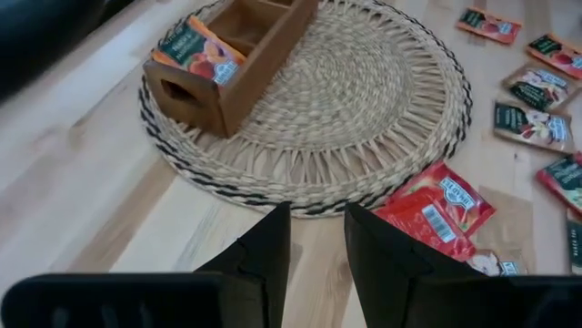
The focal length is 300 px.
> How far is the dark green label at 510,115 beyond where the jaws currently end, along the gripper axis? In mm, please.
221 mm
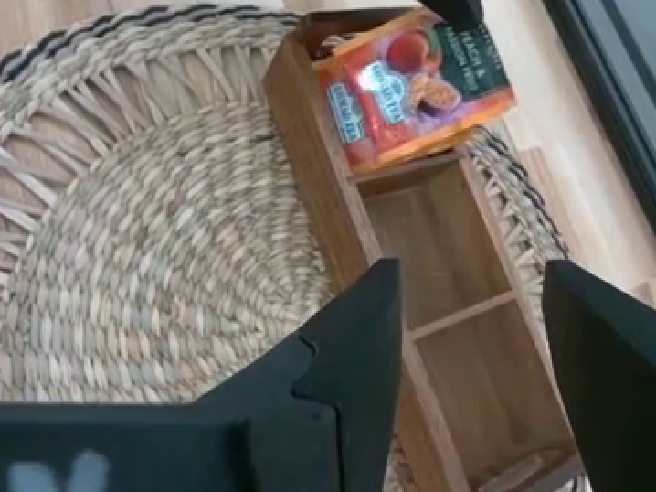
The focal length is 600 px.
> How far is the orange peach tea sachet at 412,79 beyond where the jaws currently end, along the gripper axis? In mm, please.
206 mm
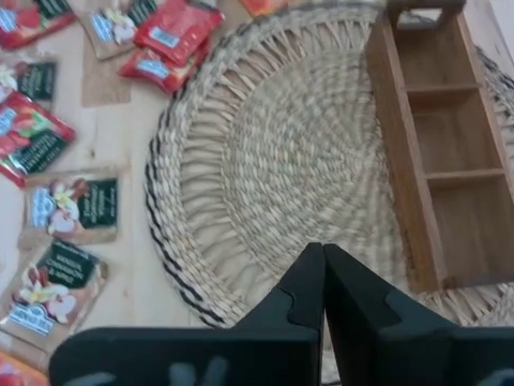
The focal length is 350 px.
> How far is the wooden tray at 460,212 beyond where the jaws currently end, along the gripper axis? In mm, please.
179 mm
